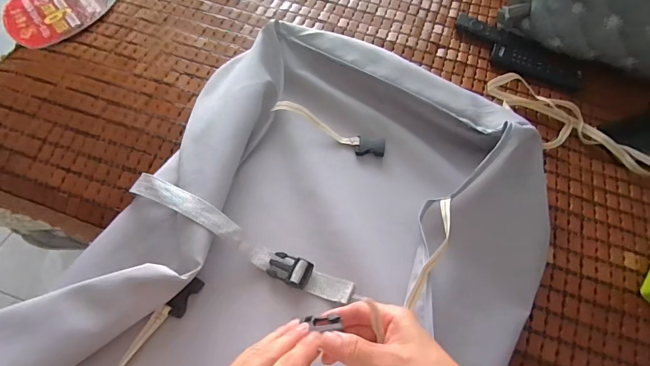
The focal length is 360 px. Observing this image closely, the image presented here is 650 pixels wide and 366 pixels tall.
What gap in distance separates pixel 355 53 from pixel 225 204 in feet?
0.983

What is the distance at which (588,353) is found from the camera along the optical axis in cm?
42.8

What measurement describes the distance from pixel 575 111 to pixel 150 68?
0.689 meters

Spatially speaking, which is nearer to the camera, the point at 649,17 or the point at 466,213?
the point at 466,213

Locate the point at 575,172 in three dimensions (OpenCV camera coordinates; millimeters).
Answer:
(383, -15, 522)

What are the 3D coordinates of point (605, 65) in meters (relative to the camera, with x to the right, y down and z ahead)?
(0.494, -0.207, 0.590)

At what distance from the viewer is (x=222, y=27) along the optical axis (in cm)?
64.8

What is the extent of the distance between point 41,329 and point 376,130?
424mm

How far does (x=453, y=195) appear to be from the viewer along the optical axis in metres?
0.430

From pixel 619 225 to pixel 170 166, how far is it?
61.0 centimetres

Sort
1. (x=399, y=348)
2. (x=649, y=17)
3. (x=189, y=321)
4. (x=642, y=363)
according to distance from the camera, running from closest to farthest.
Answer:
1. (x=399, y=348)
2. (x=189, y=321)
3. (x=642, y=363)
4. (x=649, y=17)

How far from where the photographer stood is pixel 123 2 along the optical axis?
2.206 feet

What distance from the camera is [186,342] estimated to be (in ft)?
1.215

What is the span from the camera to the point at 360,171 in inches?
19.46

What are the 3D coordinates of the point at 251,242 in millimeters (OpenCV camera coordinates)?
(-82, 67, 419)

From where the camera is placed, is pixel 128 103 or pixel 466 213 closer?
pixel 466 213

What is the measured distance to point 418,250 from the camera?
1.397 ft

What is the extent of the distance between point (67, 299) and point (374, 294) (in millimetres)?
291

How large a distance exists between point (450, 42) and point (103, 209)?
0.622m

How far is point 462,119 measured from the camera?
1.597ft

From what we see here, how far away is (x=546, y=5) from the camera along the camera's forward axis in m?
0.582

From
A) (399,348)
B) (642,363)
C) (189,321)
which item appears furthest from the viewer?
(642,363)
